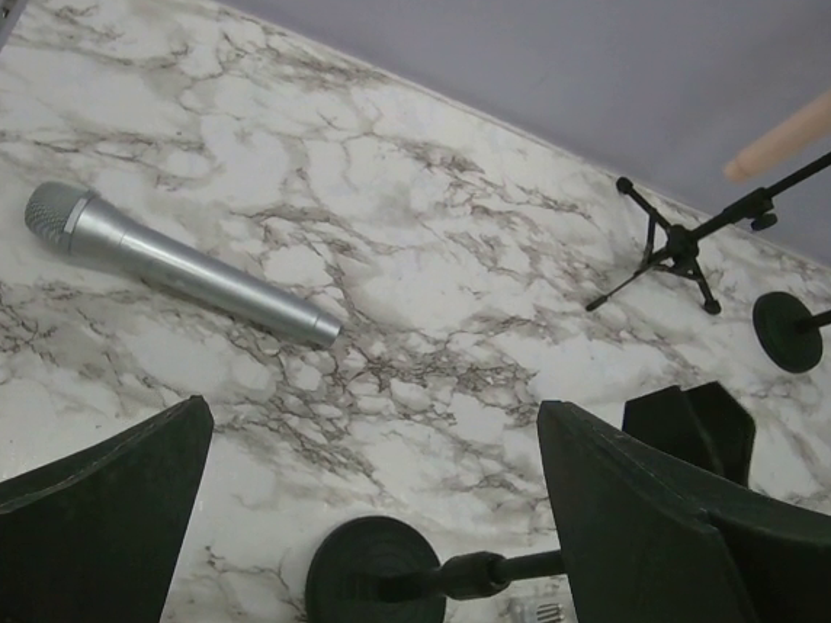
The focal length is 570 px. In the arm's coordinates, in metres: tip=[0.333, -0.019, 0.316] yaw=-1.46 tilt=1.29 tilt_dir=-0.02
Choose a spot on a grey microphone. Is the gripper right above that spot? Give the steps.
Grey microphone: pixel (67, 215)
Spot straight below the gripper: (228, 517)
Offset right in the image ≈ -0.133 m
Offset up in the image ≈ 0.188 m
Image right, in the arm's axes = (cos(yaw), sin(yaw)) = (cos(-1.46), sin(-1.46)) = (0.111, -0.994)
Image up, in the arm's axes = (-sin(yaw), cos(yaw)) = (0.994, 0.111)
Move = offset right × image right + offset up × image up = -0.133 × (0.111, -0.994) + 0.188 × (0.994, 0.111) = (0.172, 0.153) m
Goal = tip + move = (0.333, -0.019) + (0.172, 0.153) = (0.505, 0.134) m
Distance to move = √(0.172² + 0.153²) = 0.230 m
Lined up (within 0.02 m)? 0.230 ≥ 0.02, so no
